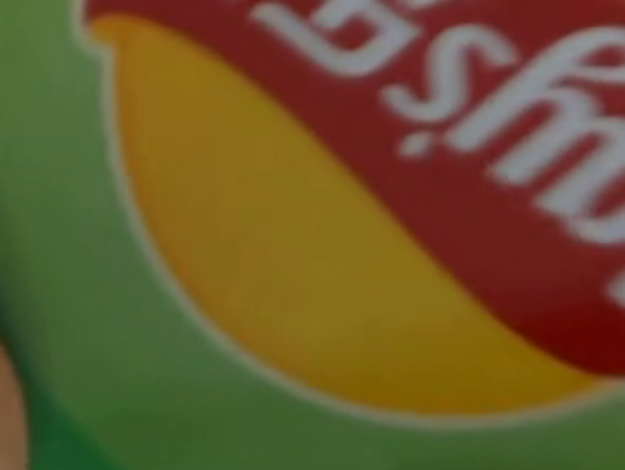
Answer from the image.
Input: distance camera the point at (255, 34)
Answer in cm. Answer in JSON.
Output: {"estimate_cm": 12.9}
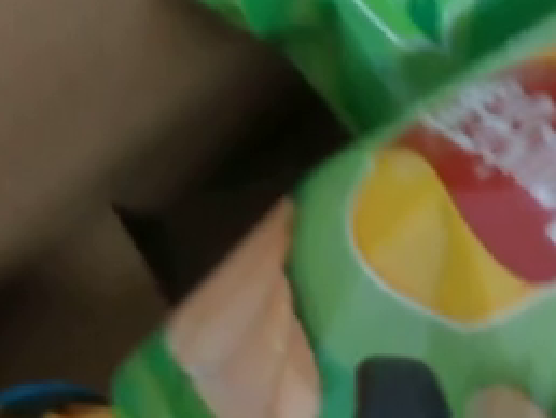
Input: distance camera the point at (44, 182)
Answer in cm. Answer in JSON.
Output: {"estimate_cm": 32.6}
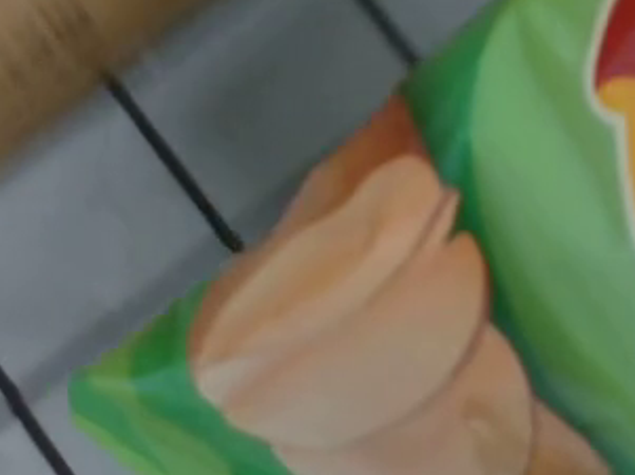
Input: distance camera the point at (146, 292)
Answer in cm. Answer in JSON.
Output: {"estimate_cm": 24.8}
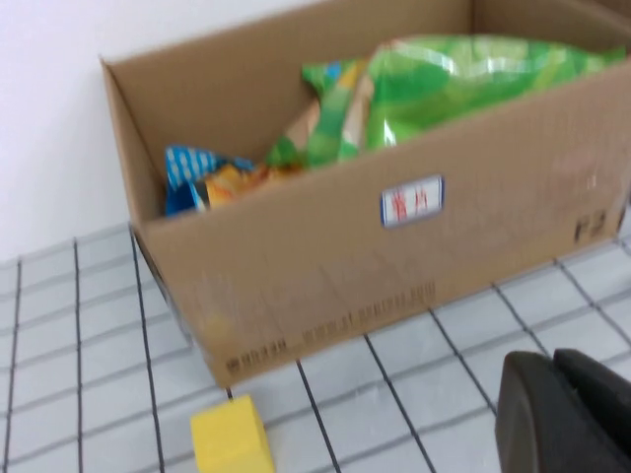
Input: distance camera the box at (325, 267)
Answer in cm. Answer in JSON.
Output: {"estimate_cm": 34.1}
